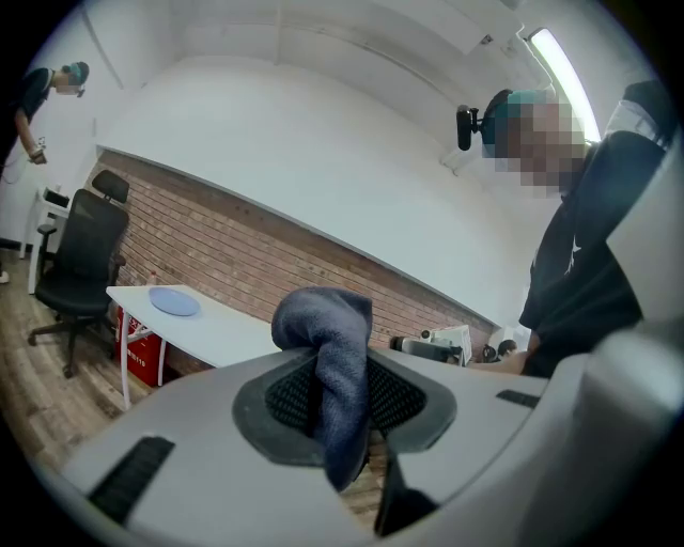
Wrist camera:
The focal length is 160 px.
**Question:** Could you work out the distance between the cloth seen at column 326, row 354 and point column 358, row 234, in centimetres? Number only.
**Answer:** 101.5

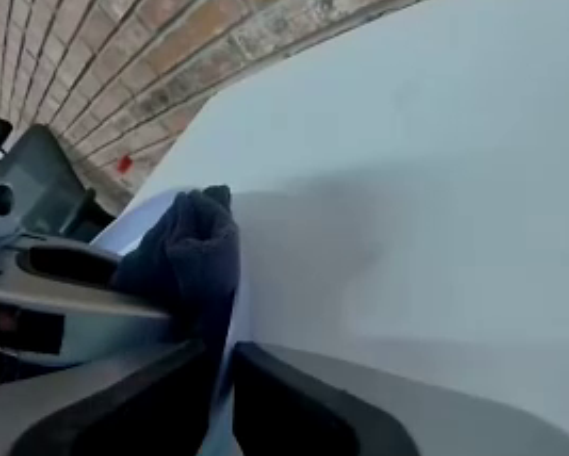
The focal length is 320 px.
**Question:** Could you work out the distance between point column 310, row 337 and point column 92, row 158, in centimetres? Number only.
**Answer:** 110.4

